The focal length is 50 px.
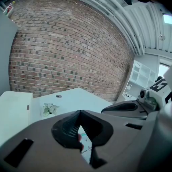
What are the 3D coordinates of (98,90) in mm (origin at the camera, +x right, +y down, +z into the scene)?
(315, 110, 1234)

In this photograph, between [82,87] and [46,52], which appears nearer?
[46,52]

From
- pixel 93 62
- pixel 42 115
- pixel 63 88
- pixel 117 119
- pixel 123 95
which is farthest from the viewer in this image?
pixel 123 95

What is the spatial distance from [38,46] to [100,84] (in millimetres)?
1360

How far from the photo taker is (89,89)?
1.075 meters

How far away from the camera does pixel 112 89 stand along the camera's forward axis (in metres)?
1.546

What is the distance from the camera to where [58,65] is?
630 millimetres

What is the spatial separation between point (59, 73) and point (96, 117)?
771 mm

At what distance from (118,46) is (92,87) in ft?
4.222

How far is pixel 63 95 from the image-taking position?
50.1 centimetres

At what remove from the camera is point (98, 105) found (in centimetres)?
53.8

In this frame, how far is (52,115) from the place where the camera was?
0.220 meters

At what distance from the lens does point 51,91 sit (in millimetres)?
714

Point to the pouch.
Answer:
[85, 148]

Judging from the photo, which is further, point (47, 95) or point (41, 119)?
point (47, 95)

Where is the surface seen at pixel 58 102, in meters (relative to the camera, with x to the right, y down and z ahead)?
(-0.228, 0.140, 0.381)

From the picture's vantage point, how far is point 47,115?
0.629 ft

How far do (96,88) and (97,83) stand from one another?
0.125m
